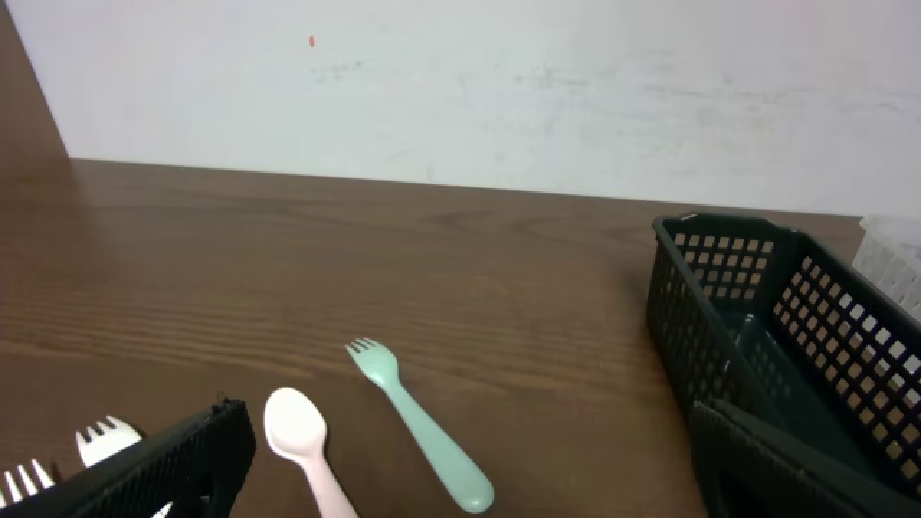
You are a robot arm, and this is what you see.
Would a person carrying the pale plastic fork at <465, 481> over to the dark slotted container at <785, 340> have to move it toward the right or the left side of the photo?
right
right or left: where does the white spoon at <295, 425> have to go to get to the dark slotted container at <785, 340>?
right
Judging by the image, which way, down or up, should the dark slotted container at <785, 340> go to reach the white spoon at <295, 425>?
down
Assuming the pale plastic fork at <465, 481> stays put, should the dark slotted container at <785, 340> be carried down or up in the picture to reach it?
down
